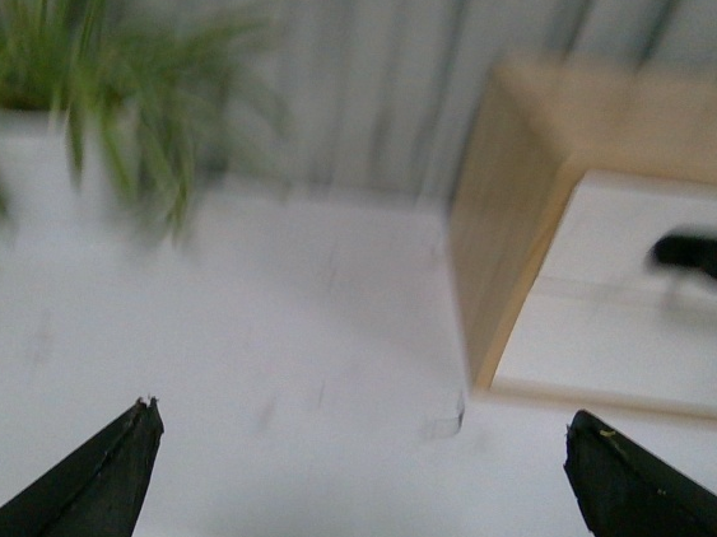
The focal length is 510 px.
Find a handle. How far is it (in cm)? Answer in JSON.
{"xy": [684, 253], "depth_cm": 31.7}
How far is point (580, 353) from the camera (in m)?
0.38
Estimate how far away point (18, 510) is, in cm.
6.9
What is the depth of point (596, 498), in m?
0.09
